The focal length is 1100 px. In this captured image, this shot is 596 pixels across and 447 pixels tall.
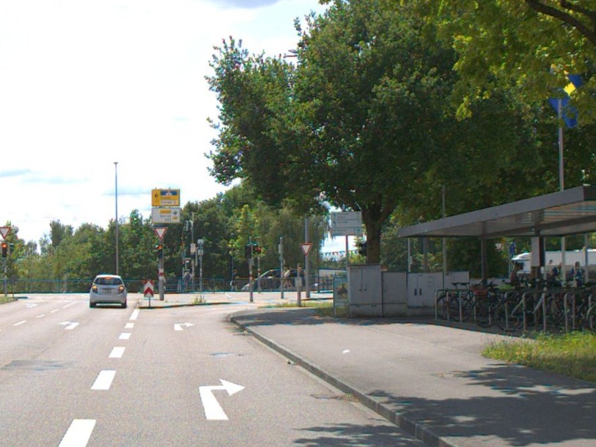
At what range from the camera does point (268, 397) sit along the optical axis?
14380 mm

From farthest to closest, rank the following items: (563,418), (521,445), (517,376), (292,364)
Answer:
(292,364) → (517,376) → (563,418) → (521,445)

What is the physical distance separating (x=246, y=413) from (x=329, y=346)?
1008cm

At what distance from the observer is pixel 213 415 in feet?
39.9

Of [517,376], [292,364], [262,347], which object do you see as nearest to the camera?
[517,376]

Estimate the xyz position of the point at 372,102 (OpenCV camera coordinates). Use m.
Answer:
(2.29, -3.56, 34.99)

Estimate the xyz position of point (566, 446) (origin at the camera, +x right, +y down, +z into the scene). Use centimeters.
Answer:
(224, 179, 944)

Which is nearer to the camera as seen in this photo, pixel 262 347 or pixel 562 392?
pixel 562 392

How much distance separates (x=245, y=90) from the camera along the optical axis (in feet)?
125

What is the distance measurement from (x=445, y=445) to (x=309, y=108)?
26584 mm

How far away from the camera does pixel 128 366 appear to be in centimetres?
1885

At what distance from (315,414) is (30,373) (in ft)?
21.1

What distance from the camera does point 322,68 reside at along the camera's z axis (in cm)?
3609

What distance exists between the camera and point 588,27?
16192mm

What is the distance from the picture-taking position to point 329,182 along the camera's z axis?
37.7m

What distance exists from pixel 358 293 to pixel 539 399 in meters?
22.5

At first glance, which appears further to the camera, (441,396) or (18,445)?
(441,396)

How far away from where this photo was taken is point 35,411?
12296mm

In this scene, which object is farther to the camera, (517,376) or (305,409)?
(517,376)

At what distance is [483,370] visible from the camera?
53.3 feet

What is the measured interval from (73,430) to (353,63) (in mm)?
26179

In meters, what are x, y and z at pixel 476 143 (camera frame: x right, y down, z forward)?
(5.77, -2.48, 36.80)

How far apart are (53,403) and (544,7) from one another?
826 cm
